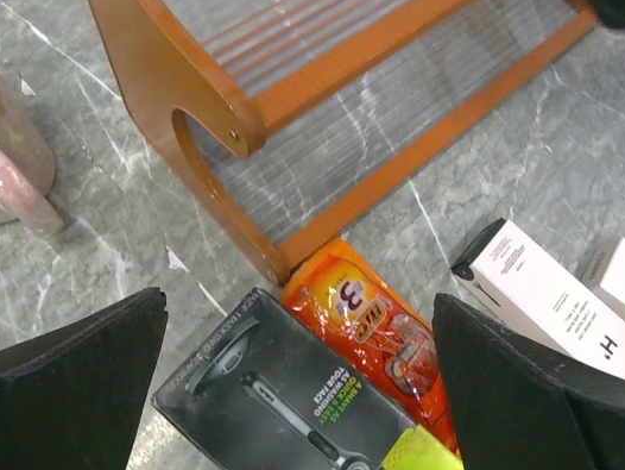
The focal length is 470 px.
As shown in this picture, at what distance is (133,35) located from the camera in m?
0.26

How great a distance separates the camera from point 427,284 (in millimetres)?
385

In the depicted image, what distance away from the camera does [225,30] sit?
44.2 cm

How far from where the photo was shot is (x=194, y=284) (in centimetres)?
35.5

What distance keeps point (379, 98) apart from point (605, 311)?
0.27 m

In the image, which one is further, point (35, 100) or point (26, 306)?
point (35, 100)

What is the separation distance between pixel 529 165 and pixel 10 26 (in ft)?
1.60

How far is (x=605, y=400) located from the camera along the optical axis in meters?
0.07

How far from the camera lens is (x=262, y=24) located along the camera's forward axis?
45.2cm

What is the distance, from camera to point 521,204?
427 mm

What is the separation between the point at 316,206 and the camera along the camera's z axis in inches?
15.49

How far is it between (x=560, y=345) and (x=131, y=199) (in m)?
0.35

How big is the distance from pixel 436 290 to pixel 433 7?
21.4cm

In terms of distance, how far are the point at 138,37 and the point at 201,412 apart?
0.21 meters

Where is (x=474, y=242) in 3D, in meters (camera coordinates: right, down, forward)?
(0.135, 0.006, 0.387)

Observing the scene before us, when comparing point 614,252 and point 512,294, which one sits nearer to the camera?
point 512,294

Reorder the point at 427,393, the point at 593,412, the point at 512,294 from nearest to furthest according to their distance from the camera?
1. the point at 593,412
2. the point at 427,393
3. the point at 512,294

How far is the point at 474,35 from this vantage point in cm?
49.1

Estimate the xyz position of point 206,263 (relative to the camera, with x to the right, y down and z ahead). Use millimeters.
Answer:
(-83, 22, 362)

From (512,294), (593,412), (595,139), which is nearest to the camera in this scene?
(593,412)

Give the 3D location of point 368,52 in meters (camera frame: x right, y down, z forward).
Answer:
(0.030, -0.098, 0.252)

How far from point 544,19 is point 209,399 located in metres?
0.53

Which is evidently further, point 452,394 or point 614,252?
point 614,252
